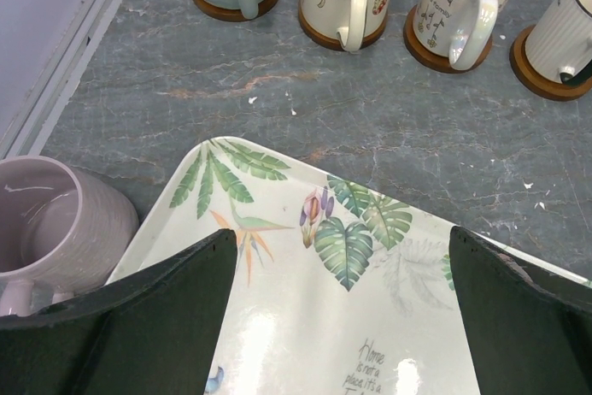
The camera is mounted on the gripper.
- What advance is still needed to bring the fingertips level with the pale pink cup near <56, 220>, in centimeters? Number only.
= 11.2
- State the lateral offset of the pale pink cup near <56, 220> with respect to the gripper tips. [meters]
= 0.261 to the left
